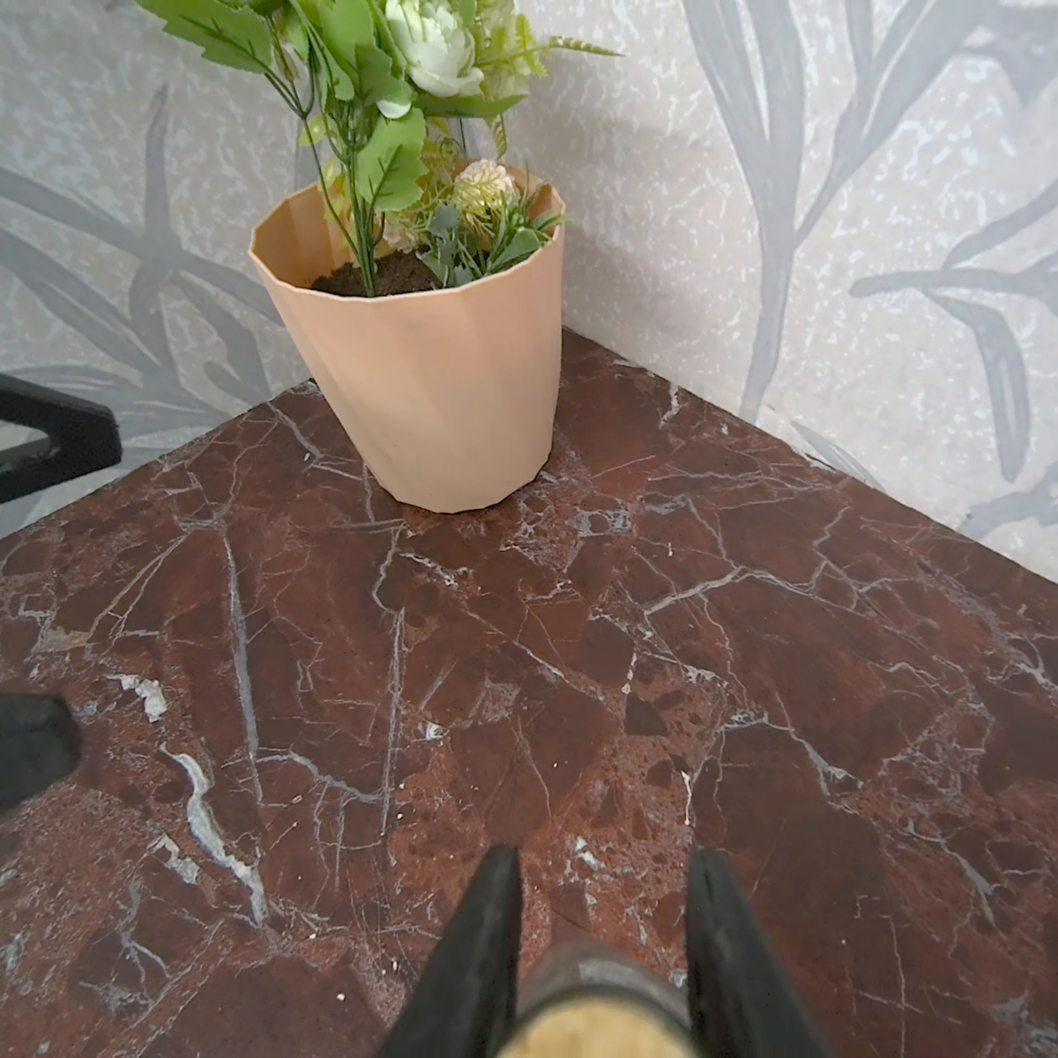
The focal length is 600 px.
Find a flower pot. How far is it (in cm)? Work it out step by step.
Pixel: (434, 368)
Edge pixels: (291, 335), (558, 378)
Size in the image = √((558 - 291)² + (378 - 335)²) = 270 px
Physical size ≈ 17.2 cm
Depth = focal length · physical size / size in the image = 600 · 17.2 / 270 = 38.2 cm
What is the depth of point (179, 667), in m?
0.394
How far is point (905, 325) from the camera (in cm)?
42.9
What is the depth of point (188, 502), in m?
0.488
